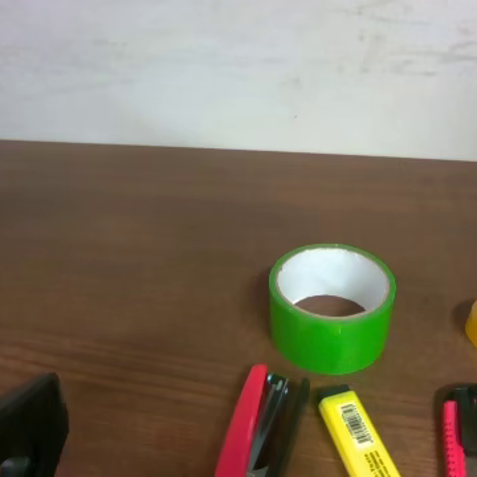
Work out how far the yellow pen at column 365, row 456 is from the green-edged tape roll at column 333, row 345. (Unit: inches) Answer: 2.7in
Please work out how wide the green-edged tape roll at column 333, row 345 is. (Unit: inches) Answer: It's about 3.2in across.
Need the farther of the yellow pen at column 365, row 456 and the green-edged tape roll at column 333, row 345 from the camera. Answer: The green-edged tape roll.
